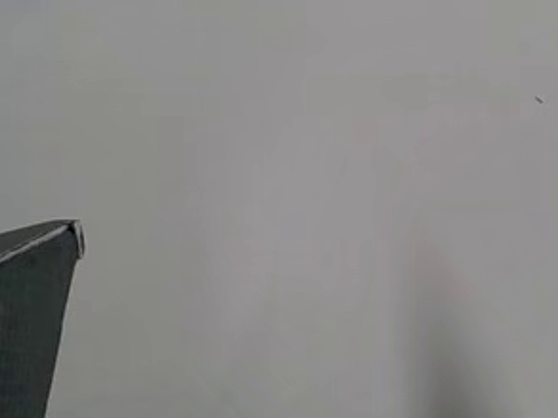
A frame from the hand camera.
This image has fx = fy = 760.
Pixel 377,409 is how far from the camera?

14.2 centimeters.

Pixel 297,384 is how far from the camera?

14.4 centimeters.

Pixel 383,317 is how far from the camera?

15.5 centimeters.

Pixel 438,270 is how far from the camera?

16.3 centimeters.

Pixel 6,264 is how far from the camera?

7.8 centimeters.

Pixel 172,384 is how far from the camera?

14.2 centimeters.

